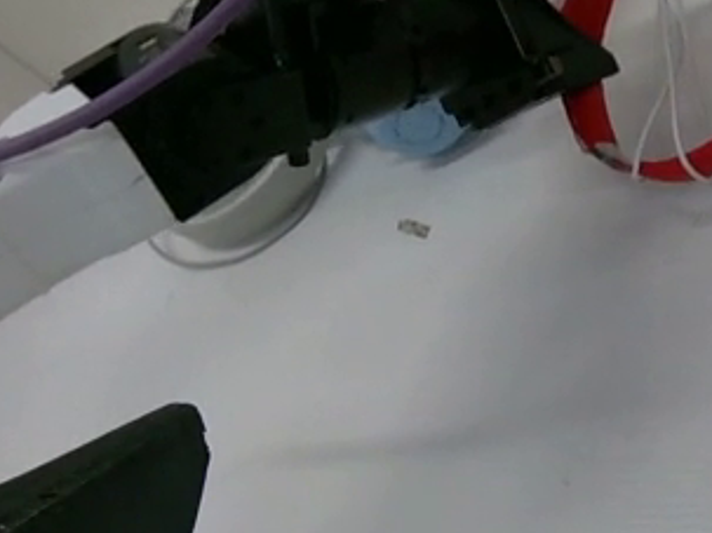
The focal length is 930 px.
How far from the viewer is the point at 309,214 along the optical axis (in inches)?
28.24

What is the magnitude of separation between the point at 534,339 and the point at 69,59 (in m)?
0.715

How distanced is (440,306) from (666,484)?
0.200 metres

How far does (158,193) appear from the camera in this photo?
39.6cm

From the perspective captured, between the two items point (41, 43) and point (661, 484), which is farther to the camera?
point (41, 43)

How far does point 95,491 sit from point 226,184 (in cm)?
29.7

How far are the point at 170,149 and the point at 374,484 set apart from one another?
25.2 centimetres

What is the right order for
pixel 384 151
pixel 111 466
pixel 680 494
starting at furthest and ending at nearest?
pixel 384 151 > pixel 680 494 > pixel 111 466

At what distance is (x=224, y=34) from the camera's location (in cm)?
39.5

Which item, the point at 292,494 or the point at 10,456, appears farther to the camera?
the point at 10,456

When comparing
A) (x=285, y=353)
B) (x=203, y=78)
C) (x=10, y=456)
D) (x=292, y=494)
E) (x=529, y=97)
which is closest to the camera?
(x=203, y=78)

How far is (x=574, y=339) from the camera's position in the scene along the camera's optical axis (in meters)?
0.507

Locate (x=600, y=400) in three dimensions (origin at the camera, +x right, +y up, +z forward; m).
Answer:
(0.130, -0.071, 0.477)

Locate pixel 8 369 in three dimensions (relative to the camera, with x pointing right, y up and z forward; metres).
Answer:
(-0.307, -0.094, 0.875)

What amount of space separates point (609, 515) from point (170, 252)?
1.553ft

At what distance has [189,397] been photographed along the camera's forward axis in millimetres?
696

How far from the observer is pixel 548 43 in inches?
19.17

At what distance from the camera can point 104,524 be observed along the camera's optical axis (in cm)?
11.7

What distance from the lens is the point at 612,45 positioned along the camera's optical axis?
60.4cm

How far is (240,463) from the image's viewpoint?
62.6 cm

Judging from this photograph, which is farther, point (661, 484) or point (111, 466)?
point (661, 484)

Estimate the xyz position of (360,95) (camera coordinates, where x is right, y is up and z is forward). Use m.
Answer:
(0.003, 0.077, 0.424)

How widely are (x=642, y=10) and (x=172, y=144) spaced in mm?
362
